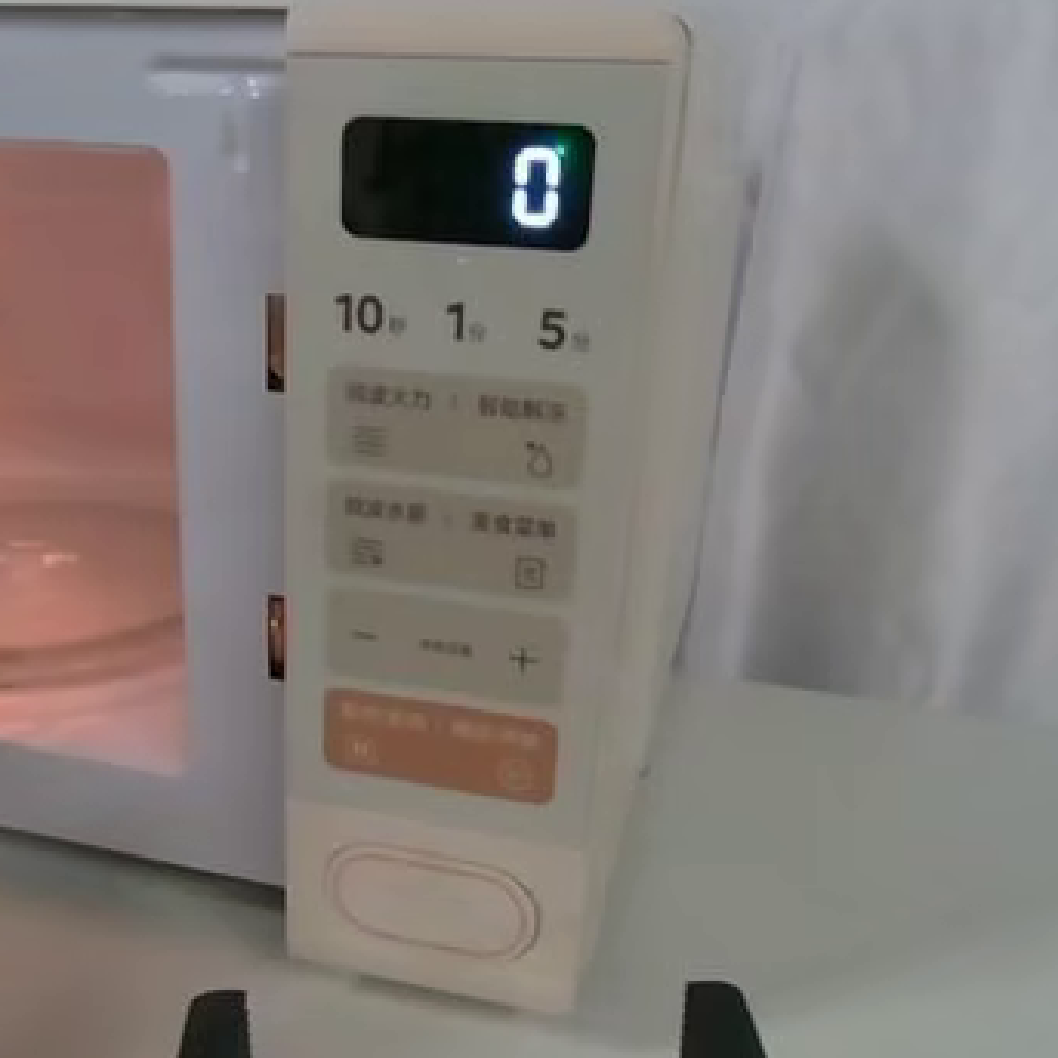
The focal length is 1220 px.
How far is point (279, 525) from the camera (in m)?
0.293
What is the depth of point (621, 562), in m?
0.269
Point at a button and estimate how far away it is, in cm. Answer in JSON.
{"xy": [417, 905], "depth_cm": 31.7}
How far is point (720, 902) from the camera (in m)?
0.391
